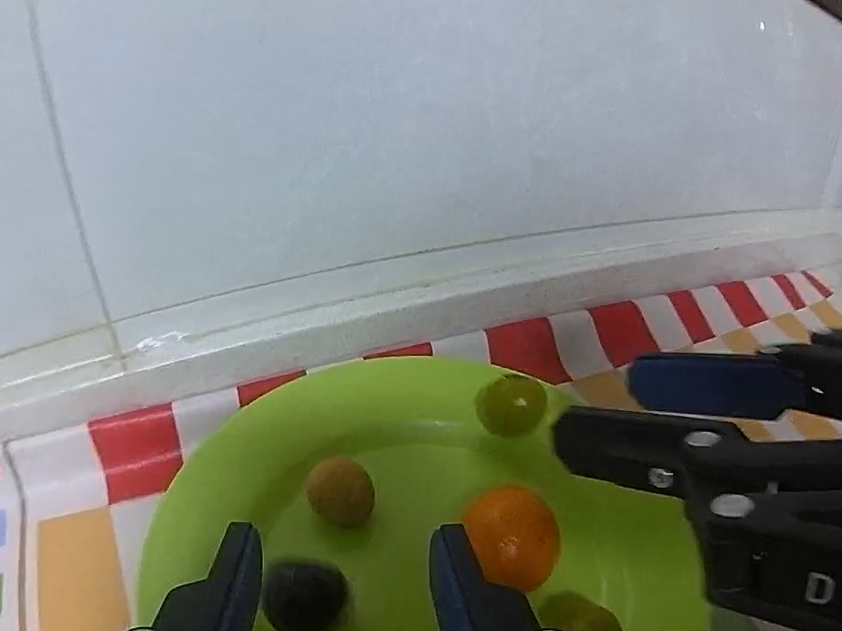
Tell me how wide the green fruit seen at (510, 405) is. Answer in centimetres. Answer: 3.2
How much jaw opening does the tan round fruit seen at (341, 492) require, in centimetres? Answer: 2.6
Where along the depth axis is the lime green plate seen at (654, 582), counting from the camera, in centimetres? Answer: 18.8
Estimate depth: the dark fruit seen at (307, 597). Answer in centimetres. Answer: 17.8
